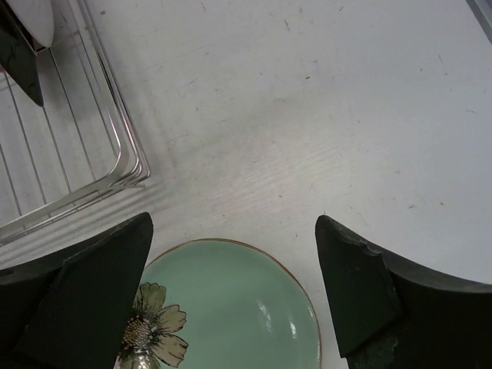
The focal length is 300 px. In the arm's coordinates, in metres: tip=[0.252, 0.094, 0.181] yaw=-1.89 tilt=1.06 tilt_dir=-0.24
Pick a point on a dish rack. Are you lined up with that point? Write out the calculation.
Dish rack: pixel (72, 151)
Where the gripper would land if it went straight down: (262, 231)
Gap right in the picture ≈ -0.220 m
Gap up in the picture ≈ 0.090 m
Picture right, in the arm's axes = (cos(yaw), sin(yaw)) = (cos(-1.89), sin(-1.89)) = (-0.314, -0.949)
Picture up, in the arm's axes = (-sin(yaw), cos(yaw)) = (0.949, -0.314)
Move = gap right × picture right + gap up × picture up = -0.220 × (-0.314, -0.949) + 0.090 × (0.949, -0.314) = (0.154, 0.181) m
Target = tip + move = (0.252, 0.094) + (0.154, 0.181) = (0.406, 0.275) m
Length of the move = √(0.154² + 0.181²) = 0.238 m
Lined up (within 0.02 m)? 0.238 ≥ 0.02, so no
